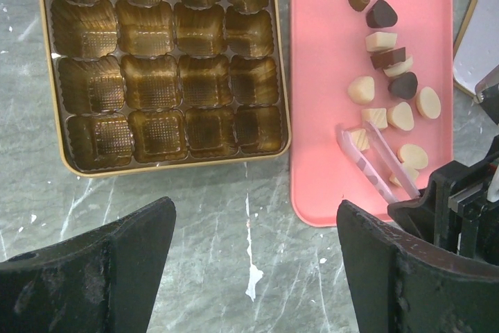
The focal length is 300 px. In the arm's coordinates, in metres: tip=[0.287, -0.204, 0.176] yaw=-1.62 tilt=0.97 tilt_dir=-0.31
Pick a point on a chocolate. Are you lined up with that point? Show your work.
Chocolate: at (403, 87)
Spot straight below the gripper: (205, 190)
Offset right in the image ≈ 0.220 m
Offset up in the image ≈ 0.121 m
Image right, in the arm's axes = (cos(yaw), sin(yaw)) = (cos(-1.62), sin(-1.62)) = (-0.049, -0.999)
Image up, in the arm's axes = (-sin(yaw), cos(yaw)) = (0.999, -0.049)
Move = offset right × image right + offset up × image up = 0.220 × (-0.049, -0.999) + 0.121 × (0.999, -0.049) = (0.110, -0.226) m
Target = tip + move = (0.287, -0.204) + (0.110, -0.226) = (0.397, -0.430) m
Length of the move = √(0.110² + (-0.226)²) = 0.251 m
Lined up (within 0.02 m)? 0.251 ≥ 0.02, so no
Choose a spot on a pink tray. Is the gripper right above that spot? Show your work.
Pink tray: at (329, 32)
Spot straight below the gripper: (205, 190)
Offset right in the image ≈ 0.134 m
Offset up in the image ≈ 0.179 m
Image right, in the arm's axes = (cos(yaw), sin(yaw)) = (cos(-1.62), sin(-1.62)) = (-0.049, -0.999)
Image up, in the arm's axes = (-sin(yaw), cos(yaw)) = (0.999, -0.049)
Move = offset right × image right + offset up × image up = 0.134 × (-0.049, -0.999) + 0.179 × (0.999, -0.049) = (0.172, -0.143) m
Target = tip + move = (0.287, -0.204) + (0.172, -0.143) = (0.459, -0.347) m
Length of the move = √(0.172² + (-0.143)²) = 0.224 m
Lined up (within 0.02 m)? 0.224 ≥ 0.02, so no
